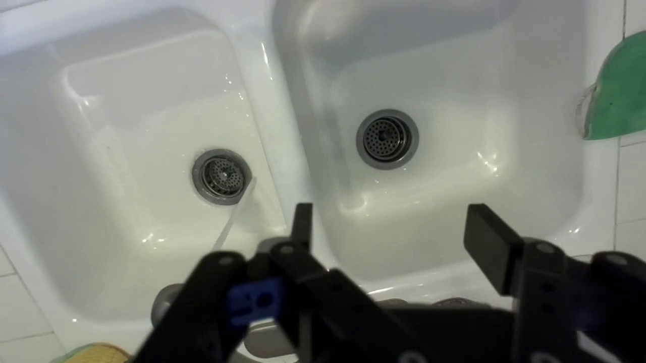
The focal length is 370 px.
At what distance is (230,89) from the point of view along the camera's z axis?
2.131 feet

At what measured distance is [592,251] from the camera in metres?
0.522

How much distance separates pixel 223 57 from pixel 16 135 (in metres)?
0.328

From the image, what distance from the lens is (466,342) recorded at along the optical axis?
0.084 meters

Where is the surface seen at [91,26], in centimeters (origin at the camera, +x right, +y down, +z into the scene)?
(-27.3, -18.3, 43.4)

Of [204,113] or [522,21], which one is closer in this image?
[522,21]

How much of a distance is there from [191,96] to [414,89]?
0.392 meters

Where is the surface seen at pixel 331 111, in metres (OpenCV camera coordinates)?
(0.012, -0.127, 0.660)

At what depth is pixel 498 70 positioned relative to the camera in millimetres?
618

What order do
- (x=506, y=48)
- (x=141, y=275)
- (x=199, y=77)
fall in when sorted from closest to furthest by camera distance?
(x=506, y=48), (x=199, y=77), (x=141, y=275)

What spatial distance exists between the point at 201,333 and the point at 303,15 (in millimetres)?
585

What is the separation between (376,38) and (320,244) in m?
0.350

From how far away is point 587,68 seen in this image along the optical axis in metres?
0.444

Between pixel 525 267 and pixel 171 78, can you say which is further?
pixel 171 78

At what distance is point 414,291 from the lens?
55.2 centimetres

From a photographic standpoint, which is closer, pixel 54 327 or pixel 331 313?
pixel 331 313

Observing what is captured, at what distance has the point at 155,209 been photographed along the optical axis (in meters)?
0.733

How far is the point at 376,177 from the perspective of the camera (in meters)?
0.706

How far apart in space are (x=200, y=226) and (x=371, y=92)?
0.424 m

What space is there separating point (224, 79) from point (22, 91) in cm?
29.5

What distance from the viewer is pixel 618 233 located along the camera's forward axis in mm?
520

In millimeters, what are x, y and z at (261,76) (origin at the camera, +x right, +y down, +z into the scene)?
(-80, -135, 474)

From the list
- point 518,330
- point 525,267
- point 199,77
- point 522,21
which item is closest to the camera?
point 518,330
